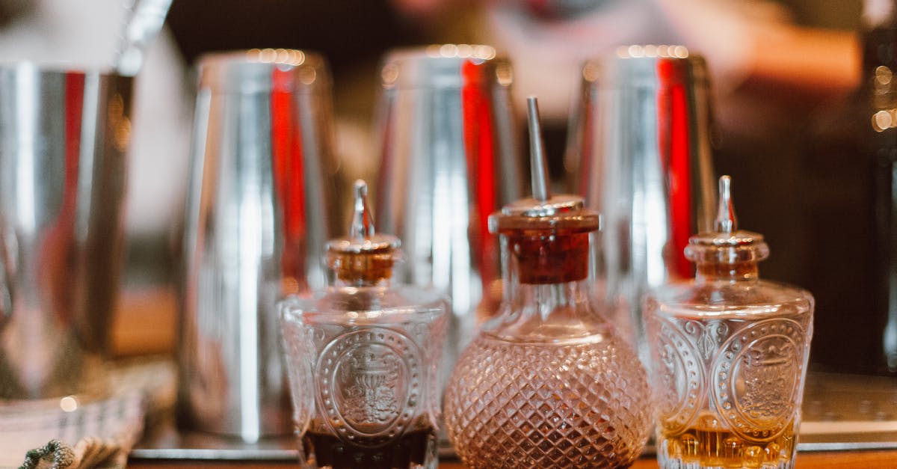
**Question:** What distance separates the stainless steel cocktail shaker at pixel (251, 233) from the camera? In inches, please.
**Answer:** Around 25.3 in.

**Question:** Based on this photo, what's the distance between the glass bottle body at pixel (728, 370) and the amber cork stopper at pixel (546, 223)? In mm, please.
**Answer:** Around 86 mm.

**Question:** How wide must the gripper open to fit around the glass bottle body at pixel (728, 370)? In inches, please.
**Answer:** Around 2.2 in.

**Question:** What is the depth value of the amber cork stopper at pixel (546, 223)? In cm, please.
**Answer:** Around 54.9 cm.

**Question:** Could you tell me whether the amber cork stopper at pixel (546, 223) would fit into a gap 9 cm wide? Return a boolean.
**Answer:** True

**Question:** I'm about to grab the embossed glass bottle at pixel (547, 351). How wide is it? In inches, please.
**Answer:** Around 2.6 in.

